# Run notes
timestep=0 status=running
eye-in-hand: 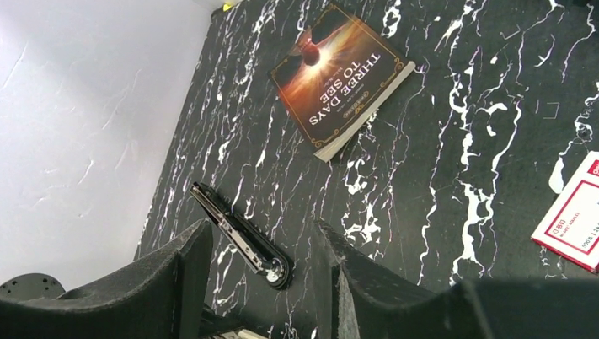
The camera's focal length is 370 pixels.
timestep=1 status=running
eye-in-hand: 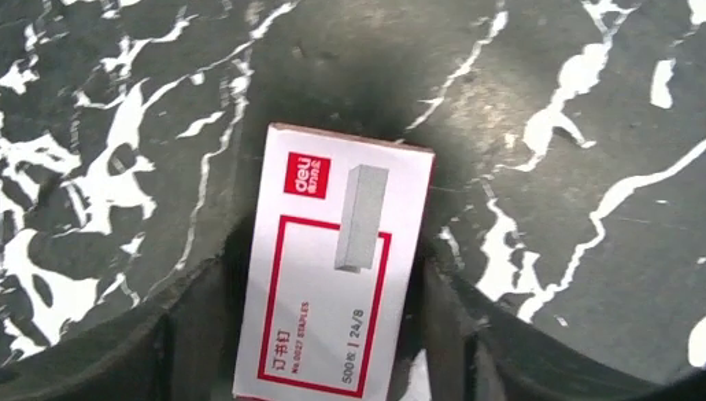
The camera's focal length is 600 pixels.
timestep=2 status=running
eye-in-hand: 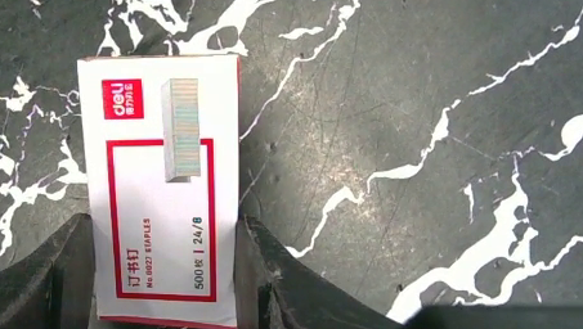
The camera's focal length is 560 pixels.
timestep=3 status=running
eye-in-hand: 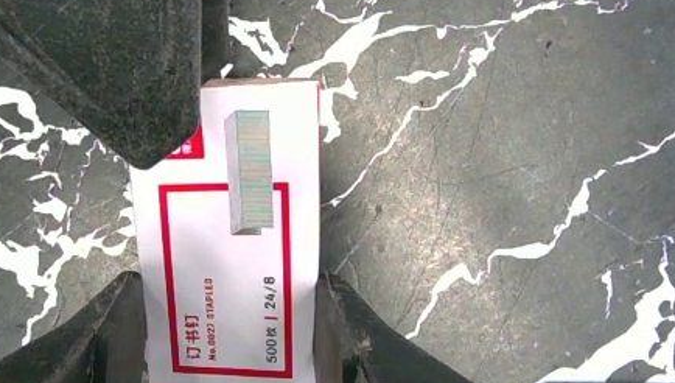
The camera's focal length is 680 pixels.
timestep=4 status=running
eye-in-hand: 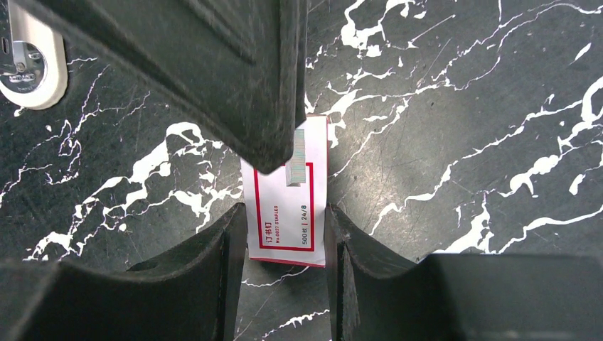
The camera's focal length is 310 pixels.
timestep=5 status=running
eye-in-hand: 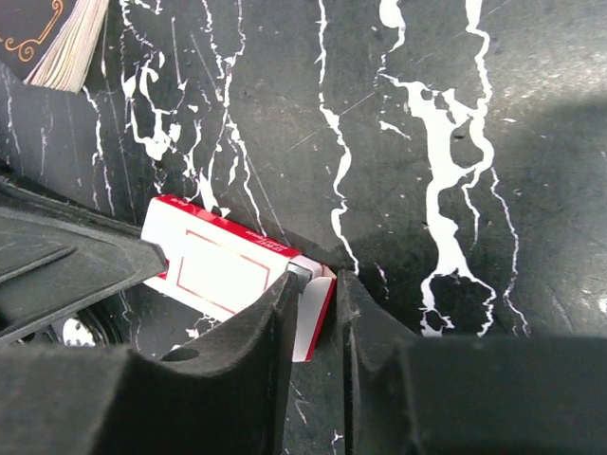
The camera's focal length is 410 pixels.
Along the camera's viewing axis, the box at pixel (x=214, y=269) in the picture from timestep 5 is 16.8 centimeters out.
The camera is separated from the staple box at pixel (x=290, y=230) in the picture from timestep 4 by 14.4 centimeters.
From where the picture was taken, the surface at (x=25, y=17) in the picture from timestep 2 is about 15.7 centimeters away.
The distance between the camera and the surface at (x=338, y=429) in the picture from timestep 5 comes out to 16.8 centimeters.
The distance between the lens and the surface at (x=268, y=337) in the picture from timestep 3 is 14.2 centimeters.
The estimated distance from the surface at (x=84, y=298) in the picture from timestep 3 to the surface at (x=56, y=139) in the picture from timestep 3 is 4.1 centimeters.
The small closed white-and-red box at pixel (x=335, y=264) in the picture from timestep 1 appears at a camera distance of 14.1 centimeters.
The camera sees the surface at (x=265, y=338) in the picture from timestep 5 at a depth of 8.9 centimeters.
